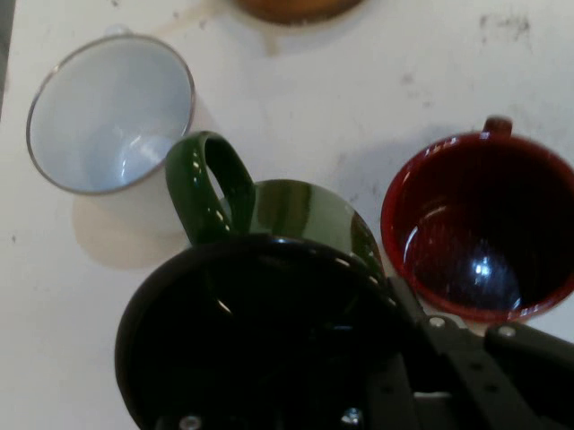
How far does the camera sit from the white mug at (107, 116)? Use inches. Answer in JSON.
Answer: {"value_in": 15.3}
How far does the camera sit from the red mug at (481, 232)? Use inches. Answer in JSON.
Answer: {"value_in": 13.8}
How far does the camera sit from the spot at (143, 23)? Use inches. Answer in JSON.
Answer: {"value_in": 18.7}
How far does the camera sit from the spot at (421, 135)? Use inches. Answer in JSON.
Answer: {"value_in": 15.0}
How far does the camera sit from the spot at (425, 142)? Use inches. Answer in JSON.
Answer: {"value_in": 14.9}
